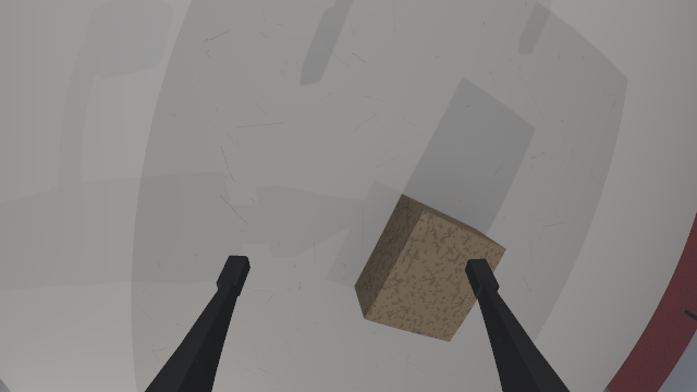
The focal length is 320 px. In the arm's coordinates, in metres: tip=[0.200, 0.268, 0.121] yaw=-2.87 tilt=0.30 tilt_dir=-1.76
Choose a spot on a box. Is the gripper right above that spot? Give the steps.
Box: at (423, 271)
Spot straight below the gripper: (344, 227)
Gap right in the image ≈ 0.035 m
Gap up in the image ≈ -0.013 m
Image right, in the arm's axes = (cos(yaw), sin(yaw)) = (cos(-2.87), sin(-2.87)) = (-0.963, -0.268)
Image up, in the arm's axes = (-sin(yaw), cos(yaw)) = (0.268, -0.963)
Move = gap right × image right + gap up × image up = 0.035 × (-0.963, -0.268) + (-0.013) × (0.268, -0.963) = (-0.037, 0.003) m
Target = tip + move = (0.200, 0.268) + (-0.037, 0.003) = (0.163, 0.271) m
Length of the move = √((-0.037)² + 0.003²) = 0.037 m
Lined up (within 0.02 m)? 0.037 ≥ 0.02, so no
